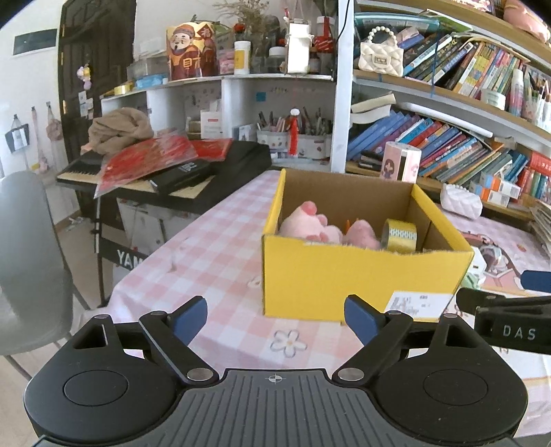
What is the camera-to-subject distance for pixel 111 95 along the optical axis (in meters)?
0.951

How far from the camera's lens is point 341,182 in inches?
16.27

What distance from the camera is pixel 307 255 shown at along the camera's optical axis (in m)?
0.243

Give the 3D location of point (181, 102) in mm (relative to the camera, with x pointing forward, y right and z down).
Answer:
(1052, -459, -645)

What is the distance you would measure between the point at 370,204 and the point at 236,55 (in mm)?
671

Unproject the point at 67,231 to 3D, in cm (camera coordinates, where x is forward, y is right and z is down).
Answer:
(178.8, -192.8, -5.5)

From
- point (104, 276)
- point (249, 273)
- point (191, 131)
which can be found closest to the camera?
point (249, 273)

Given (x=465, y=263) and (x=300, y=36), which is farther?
(x=300, y=36)

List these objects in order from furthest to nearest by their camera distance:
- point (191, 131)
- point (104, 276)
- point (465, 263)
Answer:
point (104, 276) > point (191, 131) > point (465, 263)

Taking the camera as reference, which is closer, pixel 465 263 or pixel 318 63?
pixel 465 263

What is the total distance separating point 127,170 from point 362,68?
0.744 metres

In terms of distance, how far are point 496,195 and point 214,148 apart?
89.3 cm

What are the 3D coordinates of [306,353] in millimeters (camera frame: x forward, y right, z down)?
(257, 32, 127)

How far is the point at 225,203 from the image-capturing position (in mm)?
564

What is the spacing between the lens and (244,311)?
30.7 centimetres

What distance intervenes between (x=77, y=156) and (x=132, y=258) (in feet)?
4.813

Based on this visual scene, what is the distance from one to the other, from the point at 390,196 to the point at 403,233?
0.111m

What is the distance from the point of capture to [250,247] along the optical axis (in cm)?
42.3

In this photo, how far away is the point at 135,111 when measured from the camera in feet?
2.897

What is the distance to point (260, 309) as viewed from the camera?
0.310 meters

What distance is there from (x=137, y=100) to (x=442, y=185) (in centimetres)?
133.3

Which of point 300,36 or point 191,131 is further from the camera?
point 191,131

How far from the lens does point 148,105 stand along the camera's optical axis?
2.899ft
